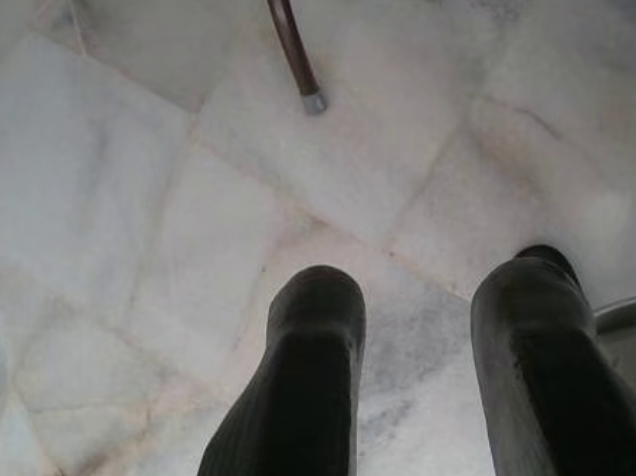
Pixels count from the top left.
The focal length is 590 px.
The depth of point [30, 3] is 73 cm.
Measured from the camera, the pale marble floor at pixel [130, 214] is 70 cm away.
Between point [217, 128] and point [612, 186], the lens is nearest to point [612, 186].
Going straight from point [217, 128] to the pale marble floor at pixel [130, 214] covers 14 cm.
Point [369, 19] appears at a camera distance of 62 cm.
